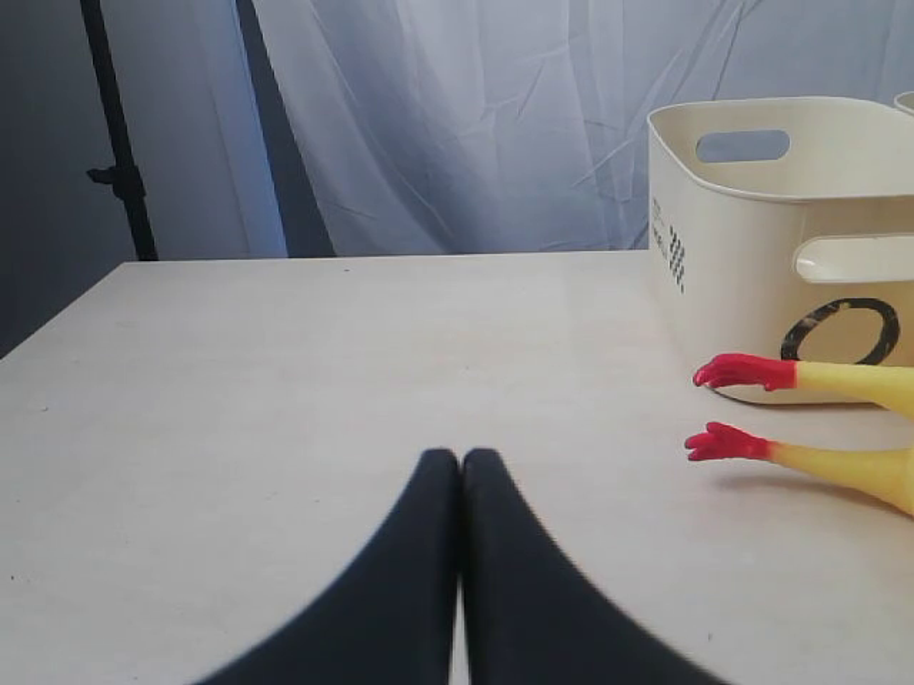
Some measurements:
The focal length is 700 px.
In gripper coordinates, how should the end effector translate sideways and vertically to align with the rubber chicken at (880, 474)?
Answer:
right: 207 mm, then down: 127 mm
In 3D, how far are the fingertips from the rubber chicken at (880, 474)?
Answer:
313 mm
